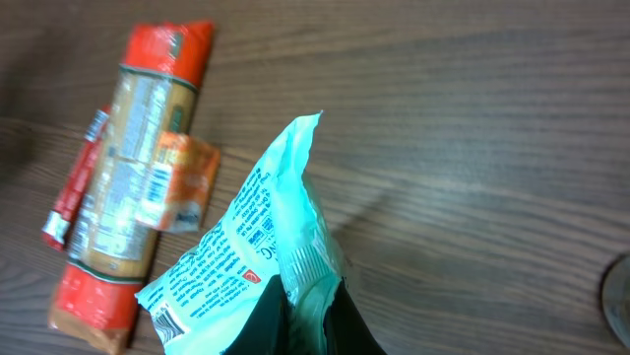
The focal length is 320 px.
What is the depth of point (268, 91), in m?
0.285
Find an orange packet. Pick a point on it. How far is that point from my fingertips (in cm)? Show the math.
Where the fingertips would meet: at (311, 294), depth: about 9.5 cm
Orange packet: at (173, 202), depth: about 24.2 cm
Ahead = object depth - fingertip depth = 24.2 - 9.5 = 14.7 cm
Right of the fingertips: about -10.5 cm
Down from the fingertips: about -1.5 cm
Distance = sqrt(ahead^2 + right^2 + down^2) = sqrt(14.7^2 + (-10.5)^2 + (-1.5)^2) = 18.1 cm
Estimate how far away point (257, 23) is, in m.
0.302
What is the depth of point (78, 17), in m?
0.388
